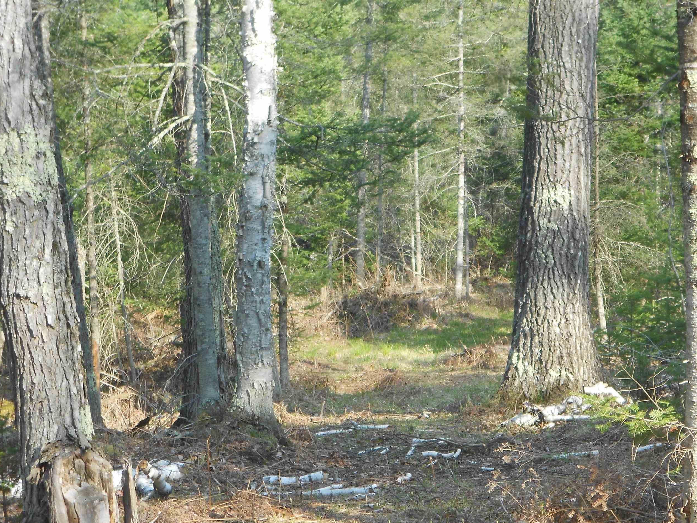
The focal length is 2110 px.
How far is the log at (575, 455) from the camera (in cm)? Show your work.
Edges: (545, 456), (599, 451)
True size: about 37.2 cm
Size in pixels = sqrt((599 - 545)^2 + (456 - 451)^2) = 54 px
Distance = focal length * true size / size in pixels = 2110 * 37.2 / 54 = 1453.6 cm
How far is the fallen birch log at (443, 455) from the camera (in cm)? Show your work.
Edges: (421, 455), (461, 452)
True size: about 27.0 cm
Size in pixels = sqrt((461 - 421)^2 + (455 - 452)^2) = 40 px
Distance = focal length * true size / size in pixels = 2110 * 27.0 / 40 = 1424.2 cm
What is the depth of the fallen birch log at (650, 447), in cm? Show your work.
Edges: (635, 451), (666, 444)
True size: about 22.2 cm
Size in pixels = sqrt((666 - 635)^2 + (451 - 444)^2) = 32 px
Distance = focal length * true size / size in pixels = 2110 * 22.2 / 32 = 1463.8 cm
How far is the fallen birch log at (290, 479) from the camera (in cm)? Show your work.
Edges: (262, 481), (326, 476)
True size: about 39.1 cm
Size in pixels = sqrt((326 - 262)^2 + (481 - 476)^2) = 64 px
Distance = focal length * true size / size in pixels = 2110 * 39.1 / 64 = 1289.1 cm
